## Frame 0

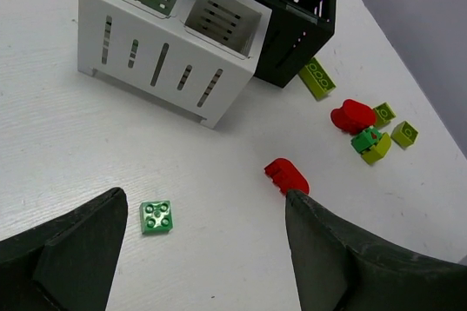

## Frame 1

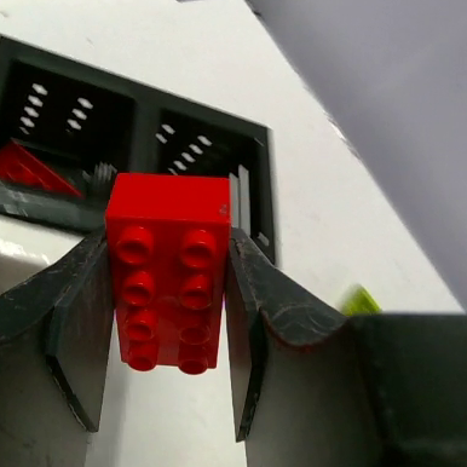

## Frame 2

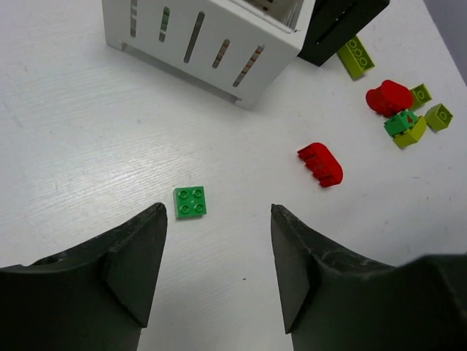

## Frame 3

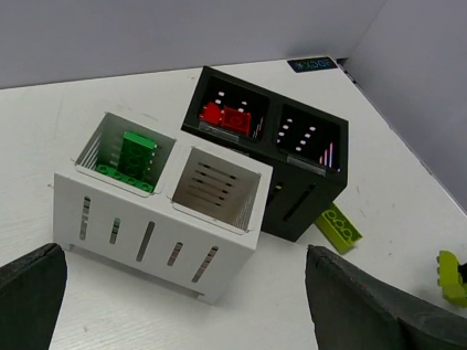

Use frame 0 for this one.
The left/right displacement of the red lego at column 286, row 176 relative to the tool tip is 94 mm right.
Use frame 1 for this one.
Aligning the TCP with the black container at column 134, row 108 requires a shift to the left.
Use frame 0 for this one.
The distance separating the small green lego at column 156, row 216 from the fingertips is 240 mm.
